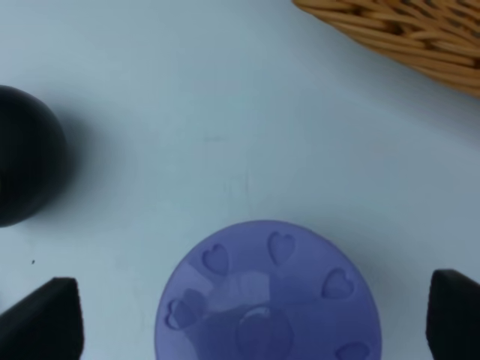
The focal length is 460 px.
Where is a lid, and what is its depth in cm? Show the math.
Position in the image: (266, 296)
Edge pixels: (163, 290), (369, 290)
Size in pixels = 369 - 163 = 206 px
Real size ≈ 7.1 cm
Depth = focal length · real size / size in pixels = 460 · 7.1 / 206 = 15.9 cm
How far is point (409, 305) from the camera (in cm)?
20.6
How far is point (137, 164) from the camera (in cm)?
22.8
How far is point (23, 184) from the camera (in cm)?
18.9
